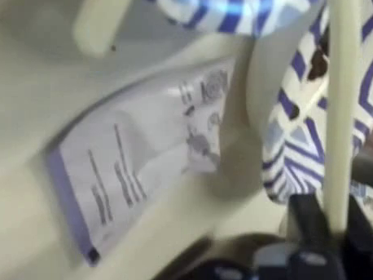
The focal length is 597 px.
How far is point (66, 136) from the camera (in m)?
0.180
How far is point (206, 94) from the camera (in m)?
0.211
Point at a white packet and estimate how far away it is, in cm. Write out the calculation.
Location: (141, 140)
Endpoints: (61, 210), (231, 76)
Size in pixels = √((231 − 61)² + (210 − 76)²) = 216 px
True size ≈ 7.6 cm
Distance = focal length × true size ÷ size in pixels = 597 × 7.6 ÷ 216 = 21.0 cm
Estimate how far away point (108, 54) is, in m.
0.181
